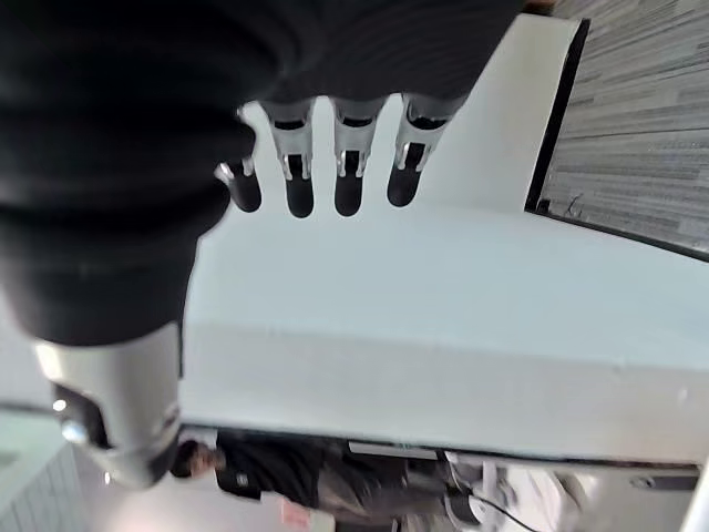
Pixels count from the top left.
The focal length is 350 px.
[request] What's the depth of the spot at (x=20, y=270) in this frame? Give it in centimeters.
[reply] 8.5 centimetres
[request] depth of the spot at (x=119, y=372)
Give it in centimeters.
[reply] 11.6 centimetres
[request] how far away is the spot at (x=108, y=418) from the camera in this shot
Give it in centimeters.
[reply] 13.0 centimetres
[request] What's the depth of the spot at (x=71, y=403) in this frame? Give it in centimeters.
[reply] 12.1 centimetres
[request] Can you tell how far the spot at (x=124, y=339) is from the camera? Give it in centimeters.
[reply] 10.9 centimetres
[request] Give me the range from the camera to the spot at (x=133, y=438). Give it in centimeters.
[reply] 14.1 centimetres
